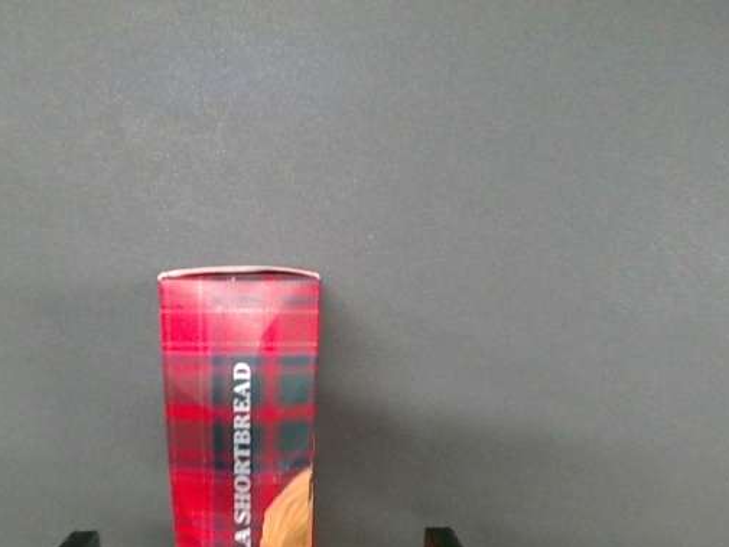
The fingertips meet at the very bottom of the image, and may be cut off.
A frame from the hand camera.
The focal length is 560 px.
Question: Relative to the gripper's current aim, how far over and up or down is the box seen at x=241, y=433, in centimetres?
Answer: 0.3 centimetres left, 3.5 centimetres up.

